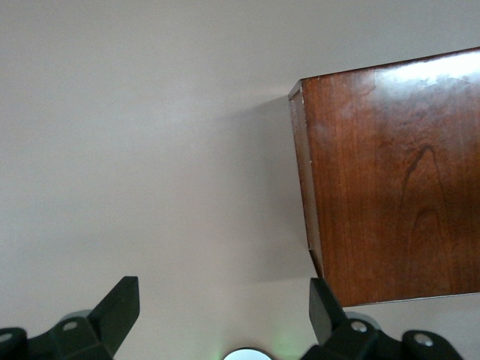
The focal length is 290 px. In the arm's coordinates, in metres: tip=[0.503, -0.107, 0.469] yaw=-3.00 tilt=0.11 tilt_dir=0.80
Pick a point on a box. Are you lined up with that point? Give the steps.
Box: at (390, 180)
Spot straight below the gripper: (256, 178)
Error right in the image: about 0.193 m
Error up in the image: about 0.025 m
Image right, in the arm's axes = (cos(yaw), sin(yaw)) = (cos(-3.00), sin(-3.00)) = (-0.990, -0.141)
Image up, in the arm's axes = (-sin(yaw), cos(yaw)) = (0.141, -0.990)
Move = error right * image right + error up * image up = 0.193 * (-0.990, -0.141) + 0.025 * (0.141, -0.990) = (-0.188, -0.052) m
Goal = tip + move = (0.503, -0.107) + (-0.188, -0.052) = (0.315, -0.159) m
Length of the move = sqrt((-0.188)^2 + (-0.052)^2) = 0.195 m
Lined up (within 0.02 m)? 0.195 >= 0.02, so no
